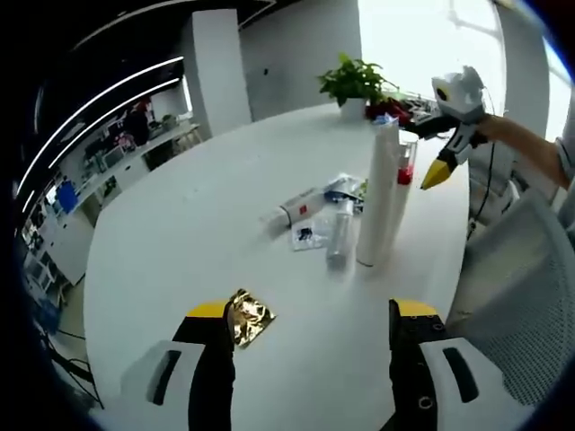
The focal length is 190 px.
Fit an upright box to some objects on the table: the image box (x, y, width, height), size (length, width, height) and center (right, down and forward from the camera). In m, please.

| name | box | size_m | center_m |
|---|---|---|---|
| clear plastic bottle | [326, 200, 27, 68] | [0.113, 0.029, 0.029] | [0.083, 0.022, 0.275] |

